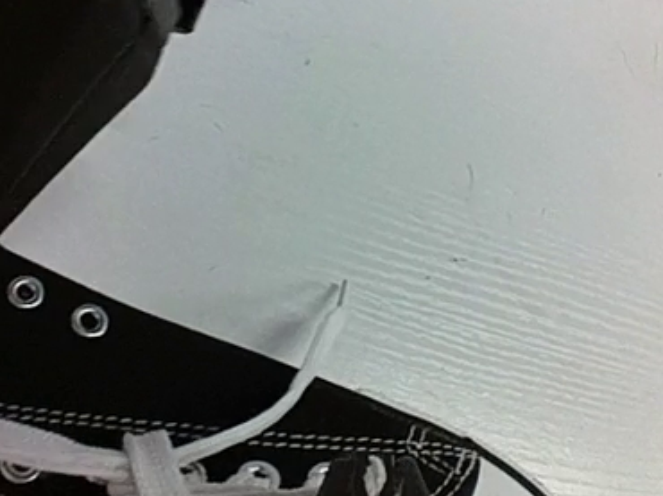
**Compute the depth of the shoe seen at (162, 403) in camera coordinates.**
0.14 m.

**Along the viewing direction, how far away is the spot at (63, 72)?**
0.07 m.

**How far from the camera would you say the spot at (540, 172) is?**
0.23 m.

**quick q: the spot at (244, 174) under 0.1 m from the cam?**
No.

**How much distance separates the camera from the spot at (165, 278)?**
0.18 m.

**Can you measure the spot at (113, 316) to the spot at (278, 461)?**
0.05 m.

